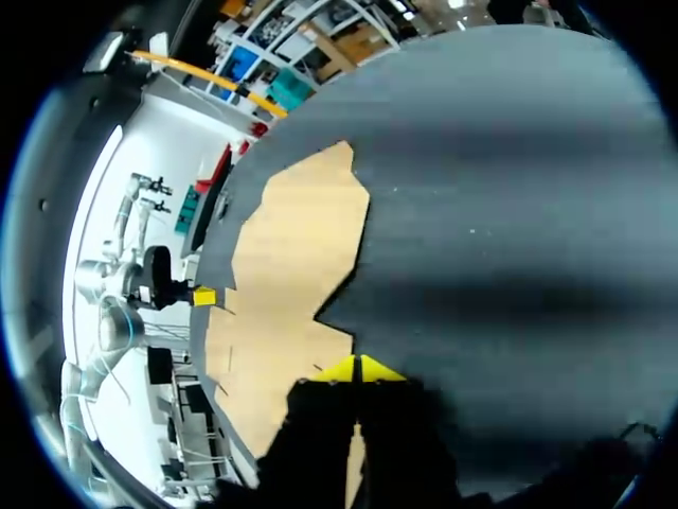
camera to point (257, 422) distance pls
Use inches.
8.2 inches
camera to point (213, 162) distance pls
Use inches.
41.8 inches
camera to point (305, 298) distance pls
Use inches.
7.5 inches
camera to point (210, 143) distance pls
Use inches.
93.0 inches
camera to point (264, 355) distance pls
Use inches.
8.7 inches
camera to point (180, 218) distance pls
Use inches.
60.6 inches
